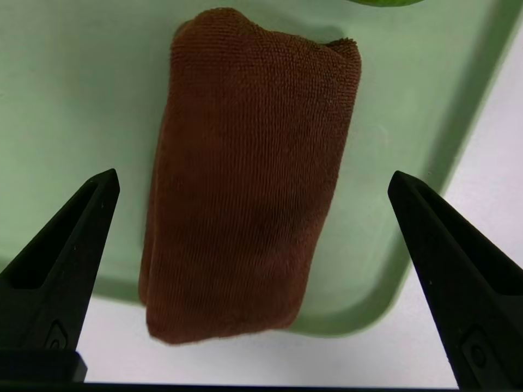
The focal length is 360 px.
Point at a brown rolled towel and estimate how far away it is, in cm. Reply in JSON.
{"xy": [246, 179], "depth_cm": 12.7}
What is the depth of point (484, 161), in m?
0.175
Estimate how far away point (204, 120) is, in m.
0.117
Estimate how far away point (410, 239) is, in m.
0.112
